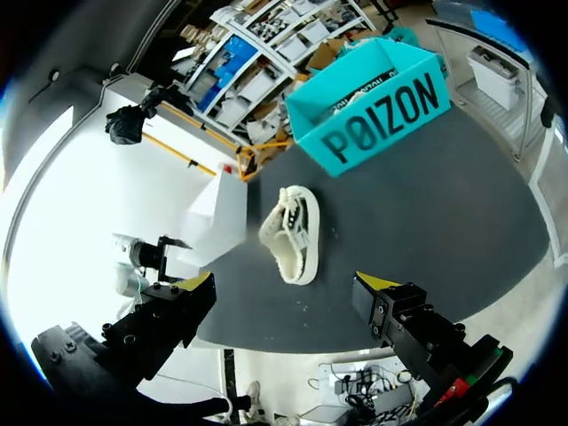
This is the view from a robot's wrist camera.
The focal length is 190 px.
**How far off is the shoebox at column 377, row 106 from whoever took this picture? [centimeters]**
Approx. 30.7 centimeters

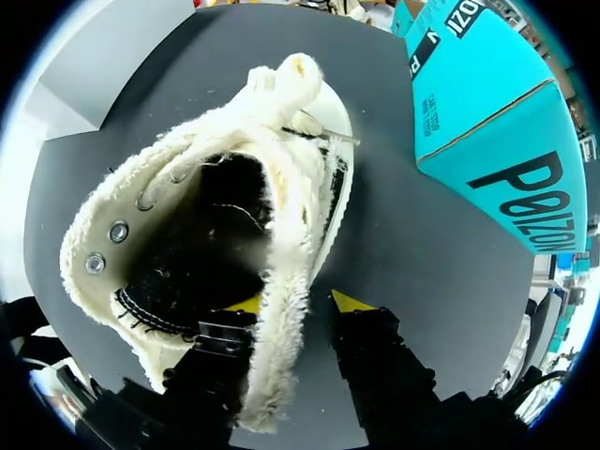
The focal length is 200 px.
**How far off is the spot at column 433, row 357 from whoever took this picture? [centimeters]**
Approx. 13.8 centimeters

